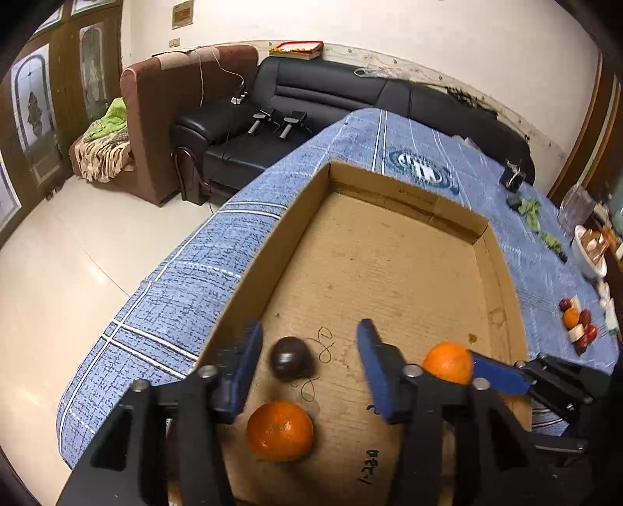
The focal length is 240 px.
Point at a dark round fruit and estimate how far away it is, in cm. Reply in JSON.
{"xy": [291, 356], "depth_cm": 12.0}
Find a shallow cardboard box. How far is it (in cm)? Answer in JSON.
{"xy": [393, 249], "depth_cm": 21.2}
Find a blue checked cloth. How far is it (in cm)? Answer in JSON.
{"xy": [183, 295], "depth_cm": 14.8}
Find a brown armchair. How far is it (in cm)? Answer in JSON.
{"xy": [155, 116], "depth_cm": 86.6}
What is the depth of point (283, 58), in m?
1.075
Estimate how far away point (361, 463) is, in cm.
9.7
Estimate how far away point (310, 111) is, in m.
1.147
